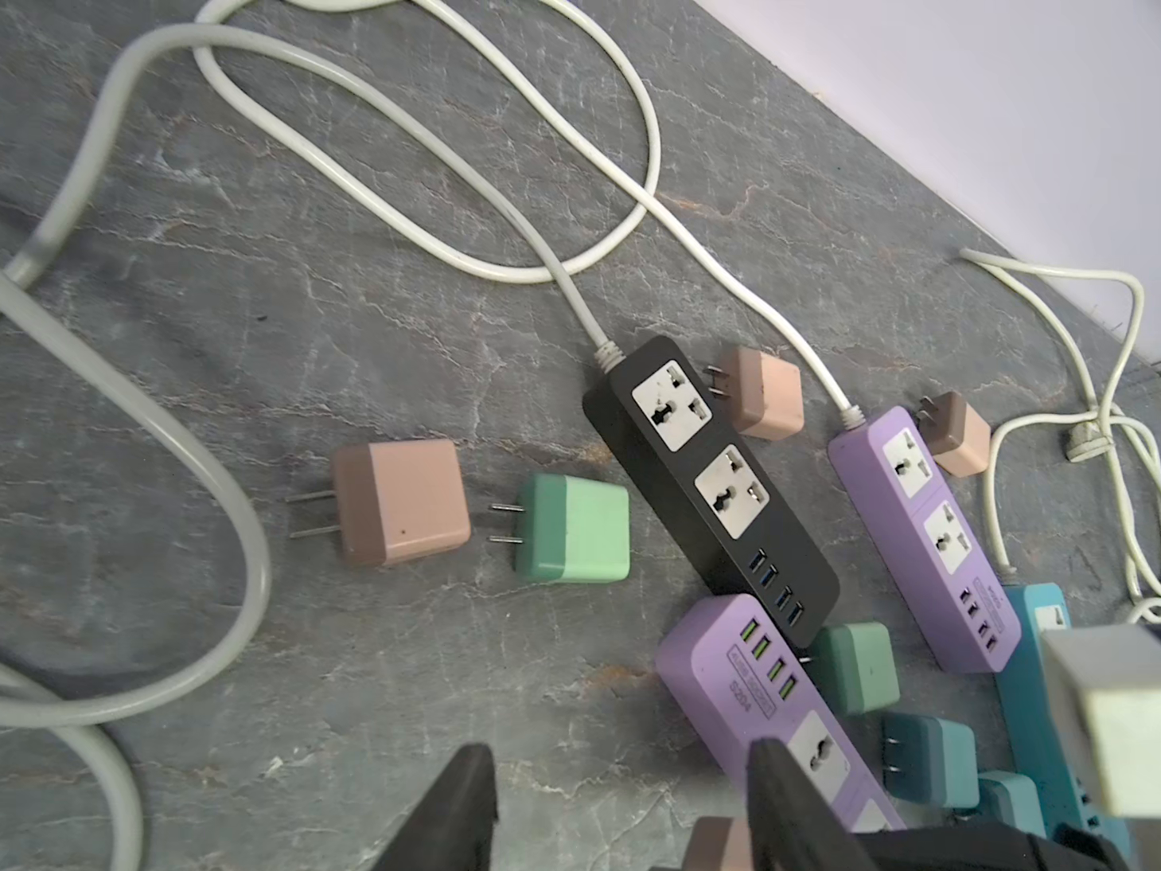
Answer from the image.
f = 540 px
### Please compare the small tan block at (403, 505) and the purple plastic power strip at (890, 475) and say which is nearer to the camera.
The small tan block.

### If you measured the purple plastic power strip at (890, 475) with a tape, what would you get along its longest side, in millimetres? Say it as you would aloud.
One hundred fifty-seven millimetres.

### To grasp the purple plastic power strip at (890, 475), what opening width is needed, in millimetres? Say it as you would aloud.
Fifty-seven millimetres.

